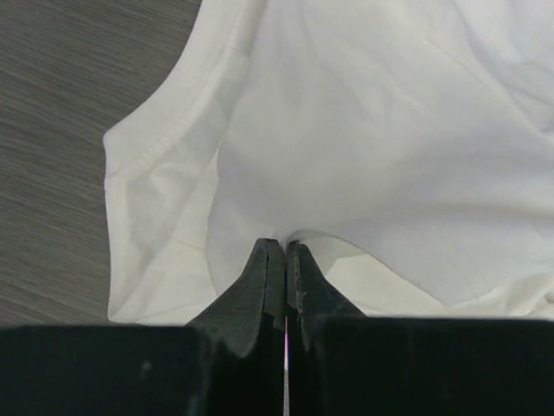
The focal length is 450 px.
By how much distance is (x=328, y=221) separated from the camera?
0.871 ft

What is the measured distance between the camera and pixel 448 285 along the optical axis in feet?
0.842

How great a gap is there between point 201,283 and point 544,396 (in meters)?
0.249

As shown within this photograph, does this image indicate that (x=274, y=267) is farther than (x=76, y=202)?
No

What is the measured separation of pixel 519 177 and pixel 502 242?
38 mm

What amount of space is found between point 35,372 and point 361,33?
0.246 metres

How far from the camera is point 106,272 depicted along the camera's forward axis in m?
0.279

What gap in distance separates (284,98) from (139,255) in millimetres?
126

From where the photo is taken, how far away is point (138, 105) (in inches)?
10.39

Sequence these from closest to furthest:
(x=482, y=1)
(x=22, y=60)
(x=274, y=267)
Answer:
(x=274, y=267) → (x=482, y=1) → (x=22, y=60)

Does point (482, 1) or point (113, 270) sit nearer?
point (482, 1)

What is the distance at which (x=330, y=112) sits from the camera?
25.5 cm

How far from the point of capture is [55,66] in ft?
0.876

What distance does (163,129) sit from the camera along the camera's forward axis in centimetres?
25.5

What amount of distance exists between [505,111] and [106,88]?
0.229 meters

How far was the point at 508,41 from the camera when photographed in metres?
0.236

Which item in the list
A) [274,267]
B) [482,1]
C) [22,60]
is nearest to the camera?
[274,267]

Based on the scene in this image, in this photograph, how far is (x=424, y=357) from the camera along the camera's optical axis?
0.108 ft

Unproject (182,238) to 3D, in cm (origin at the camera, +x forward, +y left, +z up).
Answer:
(26.5, 5.5, -1.8)

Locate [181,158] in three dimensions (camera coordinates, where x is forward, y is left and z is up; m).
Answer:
(0.259, 0.054, 0.028)

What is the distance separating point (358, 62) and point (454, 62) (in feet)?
0.173

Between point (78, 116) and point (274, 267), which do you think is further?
point (78, 116)

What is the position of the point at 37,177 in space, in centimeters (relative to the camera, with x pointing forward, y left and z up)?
(27.7, 14.6, 1.9)
